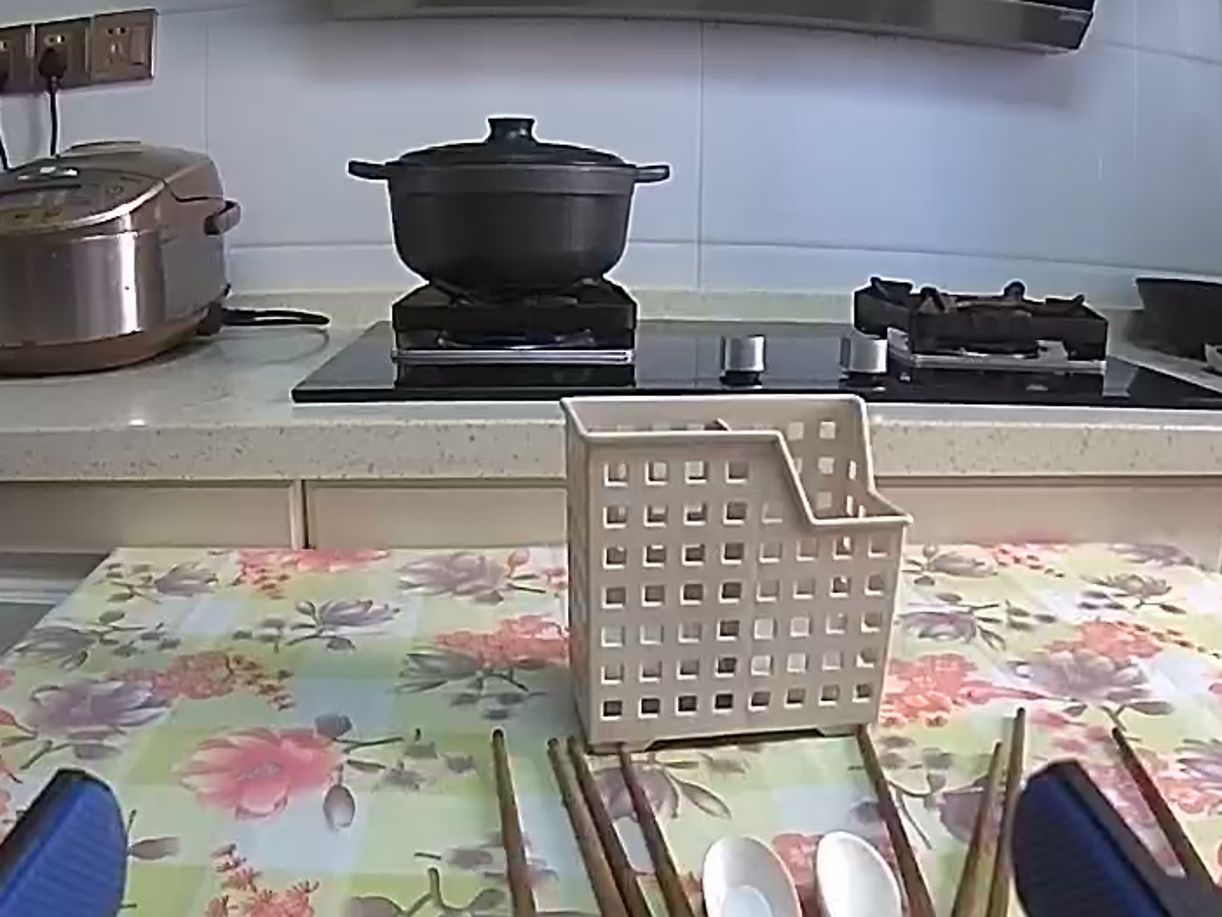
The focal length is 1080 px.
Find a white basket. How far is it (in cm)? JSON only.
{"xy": [733, 577], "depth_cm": 45.9}
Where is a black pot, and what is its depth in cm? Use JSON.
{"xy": [501, 215], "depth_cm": 90.7}
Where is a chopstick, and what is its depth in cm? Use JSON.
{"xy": [675, 893], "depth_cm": 37.0}
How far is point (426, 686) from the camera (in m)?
0.54
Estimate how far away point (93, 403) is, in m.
0.80
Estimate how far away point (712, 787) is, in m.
0.45
